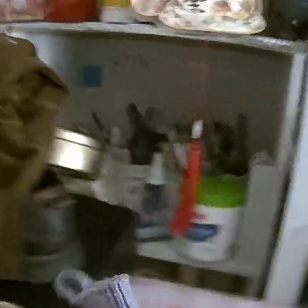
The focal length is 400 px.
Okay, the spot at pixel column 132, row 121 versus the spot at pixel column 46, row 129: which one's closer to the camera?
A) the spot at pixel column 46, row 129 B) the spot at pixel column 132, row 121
A
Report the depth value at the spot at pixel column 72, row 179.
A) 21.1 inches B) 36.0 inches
A
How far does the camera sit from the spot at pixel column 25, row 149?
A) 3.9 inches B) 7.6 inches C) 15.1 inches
C
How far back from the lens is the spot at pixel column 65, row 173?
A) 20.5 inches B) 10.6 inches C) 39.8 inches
A
